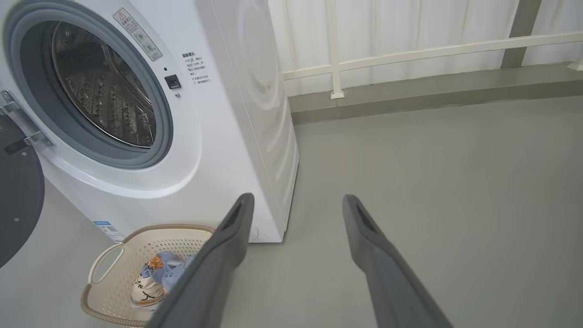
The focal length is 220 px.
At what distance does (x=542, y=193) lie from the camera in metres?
0.56

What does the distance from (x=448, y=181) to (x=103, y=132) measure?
3.121 feet

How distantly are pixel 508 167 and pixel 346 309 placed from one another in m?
0.65

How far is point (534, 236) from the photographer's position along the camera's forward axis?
480mm

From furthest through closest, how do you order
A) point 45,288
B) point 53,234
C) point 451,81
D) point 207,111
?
point 451,81
point 53,234
point 45,288
point 207,111

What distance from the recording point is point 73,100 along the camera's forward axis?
0.51m

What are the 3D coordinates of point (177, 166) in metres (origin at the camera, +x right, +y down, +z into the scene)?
(-0.250, 0.005, 0.491)

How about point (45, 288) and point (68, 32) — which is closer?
point (68, 32)

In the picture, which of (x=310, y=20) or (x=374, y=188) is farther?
(x=310, y=20)

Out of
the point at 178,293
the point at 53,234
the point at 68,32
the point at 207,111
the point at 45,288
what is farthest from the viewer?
the point at 53,234

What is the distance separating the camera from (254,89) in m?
0.47

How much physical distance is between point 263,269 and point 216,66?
0.47 metres

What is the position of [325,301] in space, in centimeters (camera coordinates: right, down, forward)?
(7.1, 28.8, 47.4)

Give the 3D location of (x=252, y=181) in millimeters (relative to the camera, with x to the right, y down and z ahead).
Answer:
(-82, 34, 464)

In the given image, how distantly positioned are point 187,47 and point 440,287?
2.055 ft

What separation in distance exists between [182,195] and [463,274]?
24.80 inches

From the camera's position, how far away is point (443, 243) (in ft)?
1.70

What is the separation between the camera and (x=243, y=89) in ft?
1.34

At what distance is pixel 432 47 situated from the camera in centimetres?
101.2

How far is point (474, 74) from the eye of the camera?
108.7 cm

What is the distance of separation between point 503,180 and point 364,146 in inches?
17.22

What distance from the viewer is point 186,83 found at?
0.35 meters

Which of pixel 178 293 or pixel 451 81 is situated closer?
pixel 178 293
